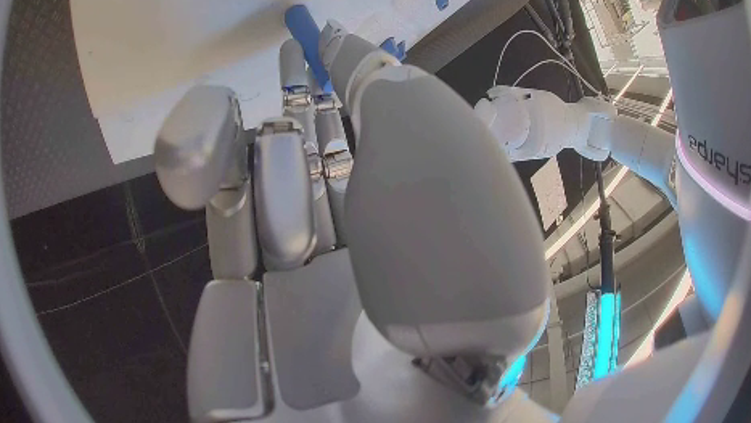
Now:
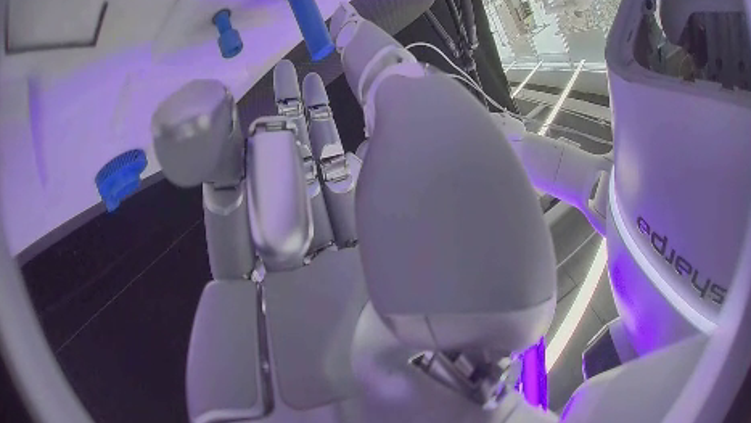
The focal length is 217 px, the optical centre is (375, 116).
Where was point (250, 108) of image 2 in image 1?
hidden
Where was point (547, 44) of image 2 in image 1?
[648, 45]
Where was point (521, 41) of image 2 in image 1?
[621, 40]
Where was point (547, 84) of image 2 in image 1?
[650, 93]
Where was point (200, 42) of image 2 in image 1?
[414, 0]
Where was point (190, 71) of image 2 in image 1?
[398, 19]
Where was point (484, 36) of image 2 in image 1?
[581, 32]
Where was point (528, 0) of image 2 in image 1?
out of view
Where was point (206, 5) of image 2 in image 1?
out of view
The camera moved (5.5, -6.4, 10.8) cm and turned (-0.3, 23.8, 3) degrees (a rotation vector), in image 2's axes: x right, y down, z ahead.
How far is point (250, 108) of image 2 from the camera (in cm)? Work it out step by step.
In image 1: hidden, so can't triangulate
Estimated depth ≈ 32.1 cm
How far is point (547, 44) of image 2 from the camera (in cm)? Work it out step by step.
In image 1: (648, 45)
Lens distortion: too large to triangulate
Estimated depth ≈ 295.9 cm
